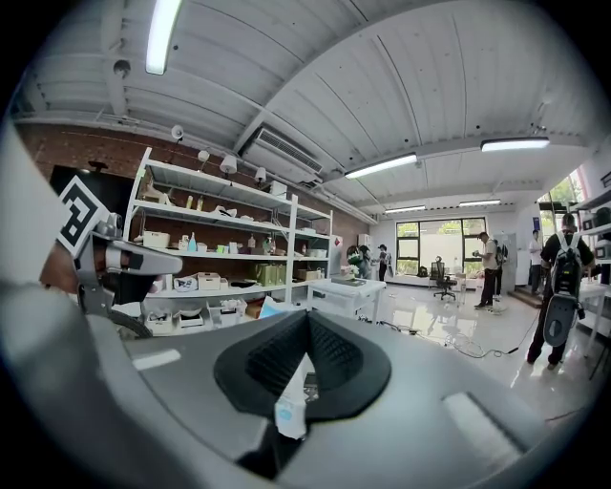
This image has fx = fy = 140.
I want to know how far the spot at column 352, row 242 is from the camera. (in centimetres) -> 488 cm.
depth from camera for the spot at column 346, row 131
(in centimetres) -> 180 cm.
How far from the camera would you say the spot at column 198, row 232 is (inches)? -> 69 in.
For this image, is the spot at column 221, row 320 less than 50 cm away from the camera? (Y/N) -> N.
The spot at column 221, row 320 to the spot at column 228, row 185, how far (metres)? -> 1.53 m.
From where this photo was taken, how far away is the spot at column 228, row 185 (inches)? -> 60 in.
